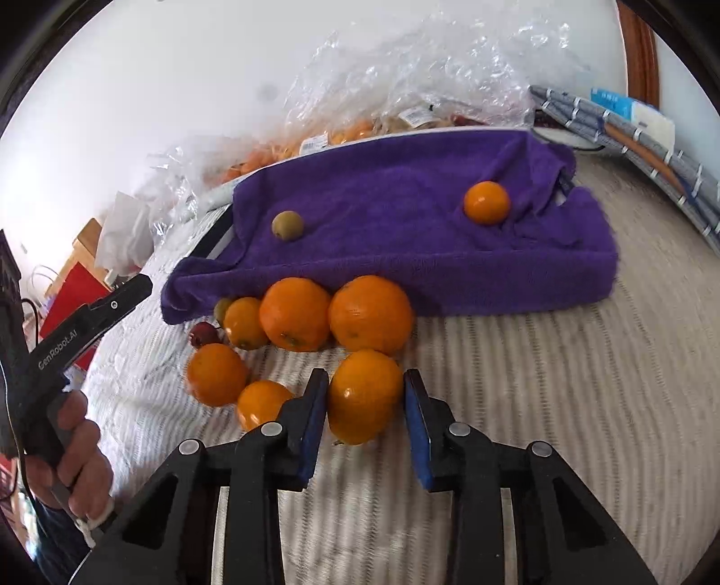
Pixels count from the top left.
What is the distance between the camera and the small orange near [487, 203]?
6.4 in.
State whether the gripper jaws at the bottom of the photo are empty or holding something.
Holding an orange fruit
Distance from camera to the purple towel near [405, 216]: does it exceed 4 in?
Yes.
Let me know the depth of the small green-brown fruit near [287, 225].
8.8 in.
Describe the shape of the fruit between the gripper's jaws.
It is rounded and slightly oval, a bit taller than it is wide.
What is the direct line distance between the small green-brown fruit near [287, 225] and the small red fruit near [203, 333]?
4.4 in.
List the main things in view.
Oranges, smaller fruits, purple cloth, clear plastic bags, striped cover, black grippers, a hand
